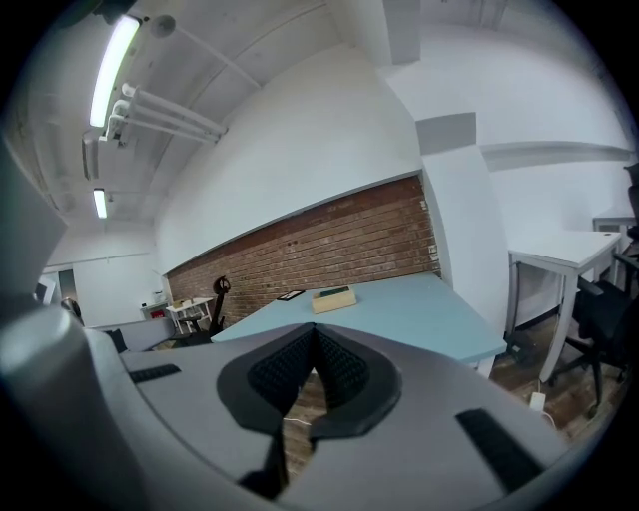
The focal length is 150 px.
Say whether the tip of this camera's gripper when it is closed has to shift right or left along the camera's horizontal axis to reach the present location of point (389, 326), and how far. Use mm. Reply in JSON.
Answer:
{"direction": "right", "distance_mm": 271}

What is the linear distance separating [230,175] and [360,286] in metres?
1.69

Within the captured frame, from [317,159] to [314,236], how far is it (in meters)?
0.60

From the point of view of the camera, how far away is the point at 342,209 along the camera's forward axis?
111.9cm

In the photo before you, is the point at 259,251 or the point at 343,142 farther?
the point at 259,251

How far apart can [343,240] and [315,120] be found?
0.99m

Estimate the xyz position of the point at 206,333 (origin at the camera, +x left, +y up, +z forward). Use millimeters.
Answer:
(1138, -837, 1222)

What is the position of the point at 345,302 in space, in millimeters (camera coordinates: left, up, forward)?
(-149, -269, 765)

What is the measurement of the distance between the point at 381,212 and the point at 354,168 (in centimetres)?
35.8

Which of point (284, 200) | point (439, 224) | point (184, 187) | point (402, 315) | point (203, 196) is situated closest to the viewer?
point (402, 315)

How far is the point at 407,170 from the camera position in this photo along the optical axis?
0.79 m

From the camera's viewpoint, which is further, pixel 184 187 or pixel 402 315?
pixel 184 187

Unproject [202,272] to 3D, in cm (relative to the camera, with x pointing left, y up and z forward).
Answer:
(187.7, -34.1, 209.3)

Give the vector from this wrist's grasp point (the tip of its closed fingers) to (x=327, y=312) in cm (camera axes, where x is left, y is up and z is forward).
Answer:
(-6.0, -26.4, 64.5)

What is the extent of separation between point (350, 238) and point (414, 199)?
53.9cm

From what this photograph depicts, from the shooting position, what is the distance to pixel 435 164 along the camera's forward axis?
67.4 cm

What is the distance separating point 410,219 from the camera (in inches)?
36.88

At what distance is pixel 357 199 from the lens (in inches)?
41.98

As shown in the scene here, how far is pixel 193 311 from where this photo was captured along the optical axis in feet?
5.69

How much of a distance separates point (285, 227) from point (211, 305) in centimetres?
193.6

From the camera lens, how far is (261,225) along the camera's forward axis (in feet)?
4.21

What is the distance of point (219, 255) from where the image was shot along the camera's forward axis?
1818 millimetres

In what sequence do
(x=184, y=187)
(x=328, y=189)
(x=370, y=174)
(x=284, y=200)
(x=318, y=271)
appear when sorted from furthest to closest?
(x=184, y=187) → (x=318, y=271) → (x=284, y=200) → (x=328, y=189) → (x=370, y=174)

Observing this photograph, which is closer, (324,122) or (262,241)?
(324,122)

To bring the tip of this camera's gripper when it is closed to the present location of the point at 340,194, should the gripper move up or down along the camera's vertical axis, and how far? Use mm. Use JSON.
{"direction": "up", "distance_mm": 453}

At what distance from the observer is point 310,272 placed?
1.29m

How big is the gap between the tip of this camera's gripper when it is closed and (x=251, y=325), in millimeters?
852
